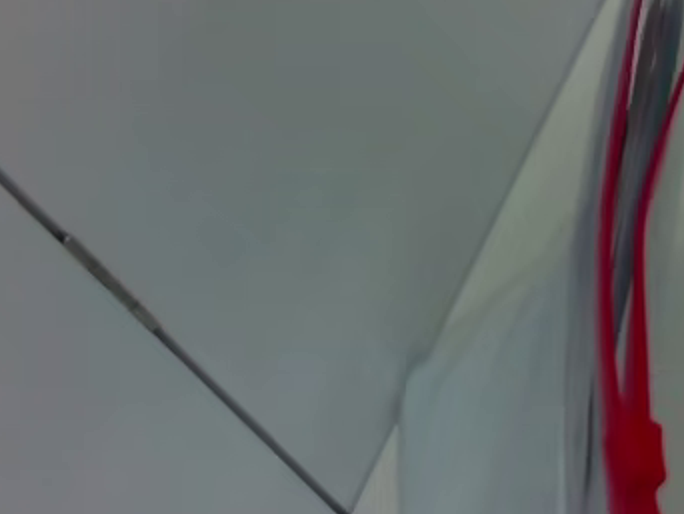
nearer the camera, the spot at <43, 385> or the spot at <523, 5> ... spot at <43, 385>
